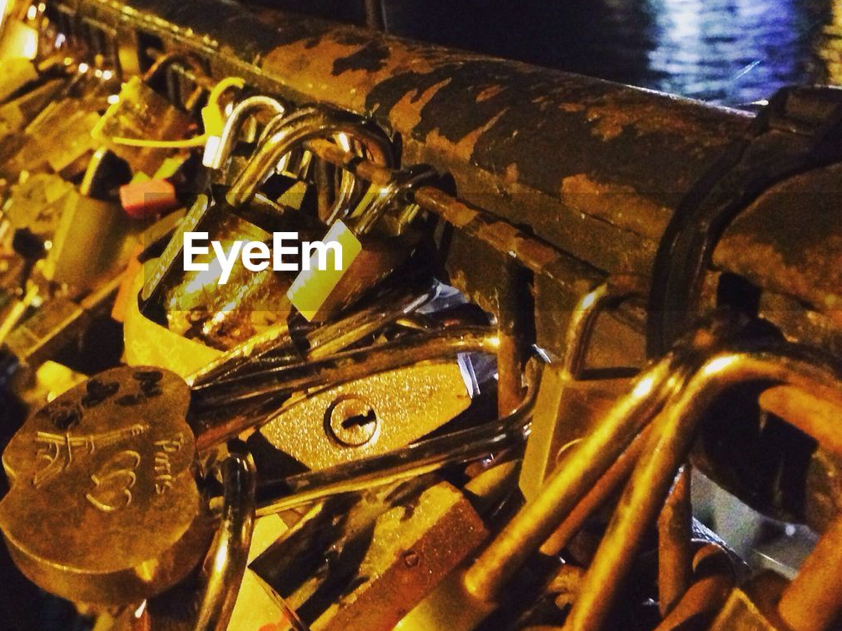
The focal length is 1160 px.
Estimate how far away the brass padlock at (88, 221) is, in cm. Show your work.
Opposite edges: (119, 157), (69, 294)
Real span ≈ 5.2 cm
Span in pixels = √((119 - 69)² + (294 - 157)²) = 146 px
Distance = focal length × real span / span in pixels = 1160 × 5.2 / 146 = 41.3 cm
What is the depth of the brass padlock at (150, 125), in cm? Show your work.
Opposite edges: (110, 104), (176, 154)
Real span ≈ 3.1 cm
Span in pixels = √((176 - 110)² + (154 - 104)²) = 83 px
Distance = focal length × real span / span in pixels = 1160 × 3.1 / 83 = 43.3 cm
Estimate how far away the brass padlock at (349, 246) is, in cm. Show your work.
Opposite edges: (424, 166), (298, 313)
Real span ≈ 4.4 cm
Span in pixels = √((424 - 298)² + (313 - 166)²) = 194 px
Distance = focal length × real span / span in pixels = 1160 × 4.4 / 194 = 26.3 cm
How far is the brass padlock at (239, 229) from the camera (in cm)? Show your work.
Opposite edges: (344, 109), (128, 364)
Real span ≈ 8.6 cm
Span in pixels = √((344 - 128)² + (364 - 109)²) = 334 px
Distance = focal length × real span / span in pixels = 1160 × 8.6 / 334 = 29.9 cm
